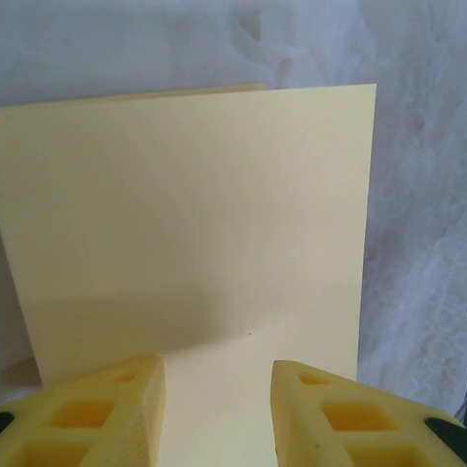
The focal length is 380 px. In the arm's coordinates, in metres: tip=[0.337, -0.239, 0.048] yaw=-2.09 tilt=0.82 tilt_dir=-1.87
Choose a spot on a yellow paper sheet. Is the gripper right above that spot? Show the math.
Yellow paper sheet: at (187, 229)
Where the gripper would land: (192, 359)
Gap right in the image ≈ 0.001 m
Gap up in the image ≈ 0.034 m
Image right, in the arm's axes = (cos(yaw), sin(yaw)) = (cos(-2.09), sin(-2.09)) = (-0.496, -0.868)
Image up, in the arm's axes = (-sin(yaw), cos(yaw)) = (0.868, -0.496)
Move = gap right · image right + gap up · image up = 0.001 · (-0.496, -0.868) + 0.034 · (0.868, -0.496) = (0.029, -0.018) m
New position = tip + move = (0.337, -0.239) + (0.029, -0.018) = (0.366, -0.257) m
Length of the move = √(0.029² + (-0.018)²) = 0.034 m
Lined up (within 0.02 m)? 0.034 ≥ 0.02, so no
